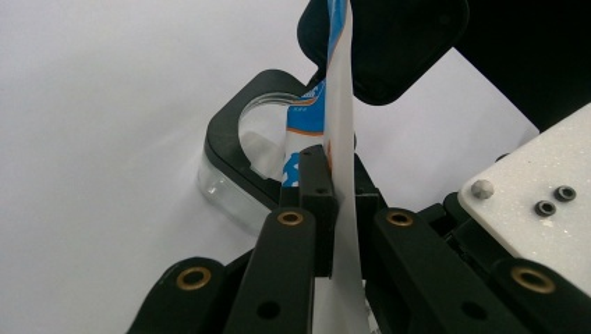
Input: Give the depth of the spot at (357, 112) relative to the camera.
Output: 0.309 metres.
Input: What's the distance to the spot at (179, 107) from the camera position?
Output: 0.240 metres.
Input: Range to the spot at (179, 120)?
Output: 0.236 metres.
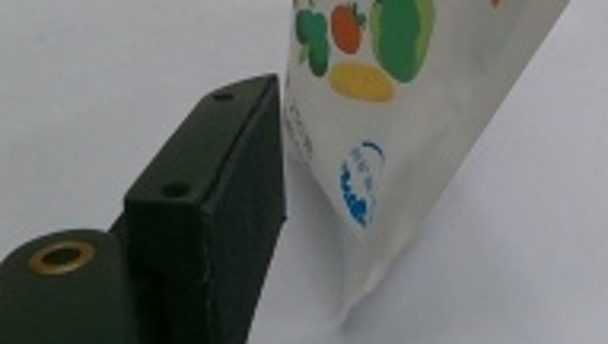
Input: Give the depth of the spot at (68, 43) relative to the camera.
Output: 0.200 metres.
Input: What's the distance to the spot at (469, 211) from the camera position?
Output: 0.193 metres.
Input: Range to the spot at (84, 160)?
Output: 0.185 metres.
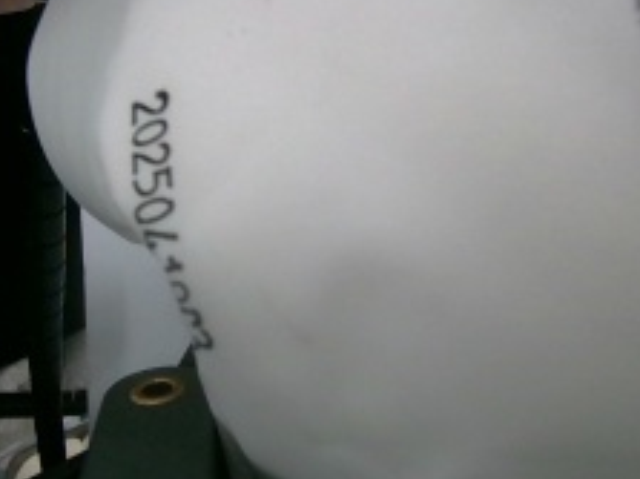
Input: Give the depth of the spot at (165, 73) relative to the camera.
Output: 0.080 metres.
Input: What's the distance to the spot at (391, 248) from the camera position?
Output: 0.063 metres.
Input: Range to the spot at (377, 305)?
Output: 0.065 metres.
